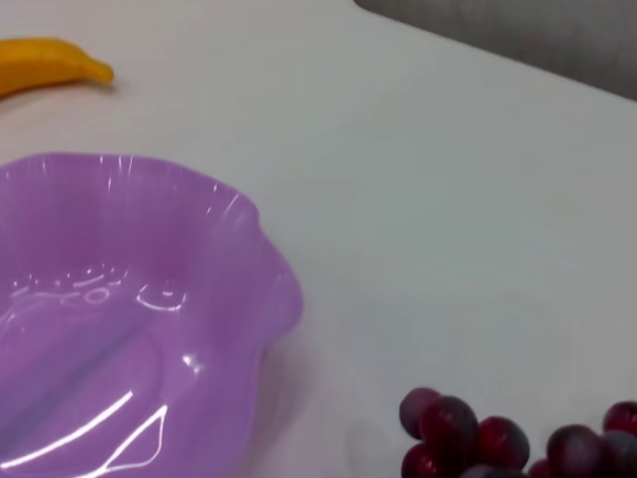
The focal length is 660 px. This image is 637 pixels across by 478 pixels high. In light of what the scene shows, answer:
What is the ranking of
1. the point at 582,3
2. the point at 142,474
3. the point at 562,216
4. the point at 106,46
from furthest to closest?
the point at 106,46, the point at 582,3, the point at 562,216, the point at 142,474

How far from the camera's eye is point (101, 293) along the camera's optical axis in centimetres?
34.0

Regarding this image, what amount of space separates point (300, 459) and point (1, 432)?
12.7cm

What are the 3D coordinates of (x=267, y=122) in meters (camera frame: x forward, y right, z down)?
(0.475, -0.036, -0.083)

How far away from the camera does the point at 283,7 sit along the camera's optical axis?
2.063 ft

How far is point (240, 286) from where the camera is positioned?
301 millimetres

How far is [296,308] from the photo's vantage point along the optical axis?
0.27m

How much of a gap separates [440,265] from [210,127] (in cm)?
20.5

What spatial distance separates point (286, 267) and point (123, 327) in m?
0.10

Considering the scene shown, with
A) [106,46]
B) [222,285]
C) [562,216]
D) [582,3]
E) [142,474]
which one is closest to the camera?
[142,474]

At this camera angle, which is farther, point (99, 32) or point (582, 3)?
point (99, 32)

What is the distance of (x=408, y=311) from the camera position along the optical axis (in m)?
0.34

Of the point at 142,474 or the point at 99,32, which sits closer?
the point at 142,474

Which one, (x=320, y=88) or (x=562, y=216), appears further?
(x=320, y=88)

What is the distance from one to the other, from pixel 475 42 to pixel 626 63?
0.13m

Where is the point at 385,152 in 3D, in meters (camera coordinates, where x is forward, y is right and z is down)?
(0.443, 0.045, -0.058)

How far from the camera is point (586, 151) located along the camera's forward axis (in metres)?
0.43

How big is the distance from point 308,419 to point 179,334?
77mm

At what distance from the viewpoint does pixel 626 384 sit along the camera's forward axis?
299mm

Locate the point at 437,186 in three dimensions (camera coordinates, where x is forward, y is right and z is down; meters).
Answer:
(0.413, 0.074, -0.032)

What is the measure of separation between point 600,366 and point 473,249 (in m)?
0.09

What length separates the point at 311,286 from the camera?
1.150ft

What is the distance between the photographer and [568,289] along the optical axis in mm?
343
